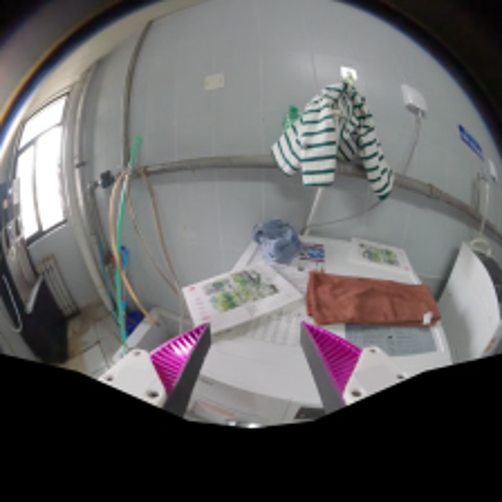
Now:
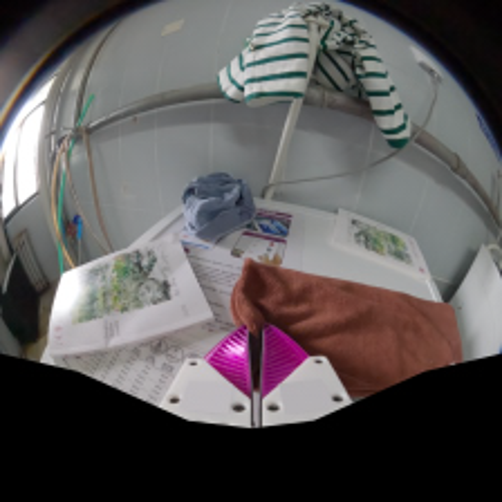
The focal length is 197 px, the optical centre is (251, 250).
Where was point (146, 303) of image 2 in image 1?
[267, 295]
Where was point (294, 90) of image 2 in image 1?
[329, 181]
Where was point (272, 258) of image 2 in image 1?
[320, 270]
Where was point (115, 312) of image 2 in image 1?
[250, 301]
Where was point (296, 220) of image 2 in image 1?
[327, 248]
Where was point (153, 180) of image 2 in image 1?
[214, 222]
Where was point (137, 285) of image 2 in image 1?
[256, 288]
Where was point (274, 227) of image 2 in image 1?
[316, 253]
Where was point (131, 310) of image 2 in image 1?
[259, 299]
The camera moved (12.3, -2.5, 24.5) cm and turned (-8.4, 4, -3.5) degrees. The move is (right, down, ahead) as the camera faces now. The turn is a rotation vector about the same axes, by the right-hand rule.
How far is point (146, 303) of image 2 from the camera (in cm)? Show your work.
Match in image 1: (267, 295)
Lens distortion: too large to triangulate
Estimated depth ≈ 19.8 cm
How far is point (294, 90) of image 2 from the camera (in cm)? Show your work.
Match in image 1: (329, 181)
Lens distortion: too large to triangulate
Estimated depth ≈ 17.7 cm
